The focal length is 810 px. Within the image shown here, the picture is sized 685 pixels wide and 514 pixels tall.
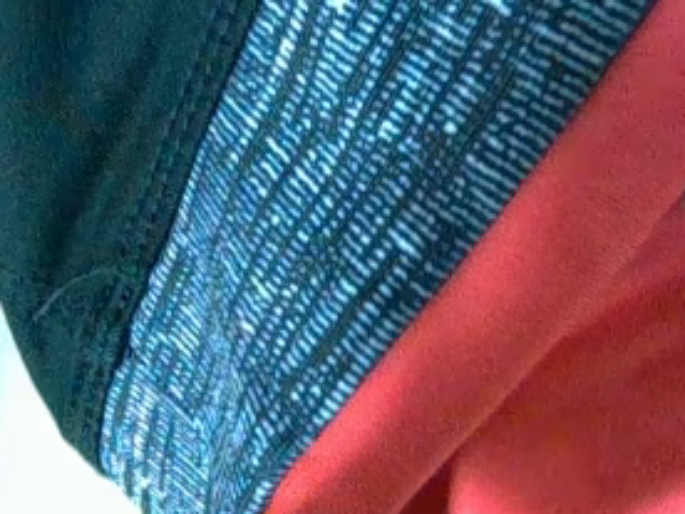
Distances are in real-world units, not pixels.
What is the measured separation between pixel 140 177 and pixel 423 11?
0.062m

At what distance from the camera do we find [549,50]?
0.110 metres

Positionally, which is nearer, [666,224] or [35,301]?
[666,224]

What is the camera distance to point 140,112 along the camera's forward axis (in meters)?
0.147

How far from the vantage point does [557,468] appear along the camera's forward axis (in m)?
0.138

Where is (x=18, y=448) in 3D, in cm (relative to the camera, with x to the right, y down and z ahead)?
(-7.8, 4.6, 18.5)

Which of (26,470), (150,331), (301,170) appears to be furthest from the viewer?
(26,470)

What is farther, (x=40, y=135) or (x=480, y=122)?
(x=40, y=135)

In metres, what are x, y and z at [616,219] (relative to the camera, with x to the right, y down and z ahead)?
(0.036, -0.005, 0.111)

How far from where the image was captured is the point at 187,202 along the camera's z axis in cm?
14.6

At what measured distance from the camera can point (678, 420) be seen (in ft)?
0.441

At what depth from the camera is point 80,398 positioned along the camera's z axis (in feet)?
0.532

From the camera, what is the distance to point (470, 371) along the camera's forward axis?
0.110m

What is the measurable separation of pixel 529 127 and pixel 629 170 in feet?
0.046

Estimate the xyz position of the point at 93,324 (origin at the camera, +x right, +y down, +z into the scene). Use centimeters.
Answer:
(-5.0, 1.3, 15.8)

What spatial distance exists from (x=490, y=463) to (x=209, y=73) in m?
0.083

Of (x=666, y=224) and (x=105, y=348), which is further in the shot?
(x=105, y=348)

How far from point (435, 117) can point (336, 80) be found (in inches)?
0.72

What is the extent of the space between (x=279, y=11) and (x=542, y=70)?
0.044 m

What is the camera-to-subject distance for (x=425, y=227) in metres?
0.116

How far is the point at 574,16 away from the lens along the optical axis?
4.29 inches

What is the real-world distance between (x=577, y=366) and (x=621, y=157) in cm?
4.0

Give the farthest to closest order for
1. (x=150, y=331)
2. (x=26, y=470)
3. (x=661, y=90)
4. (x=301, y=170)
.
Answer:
(x=26, y=470) > (x=150, y=331) > (x=301, y=170) > (x=661, y=90)
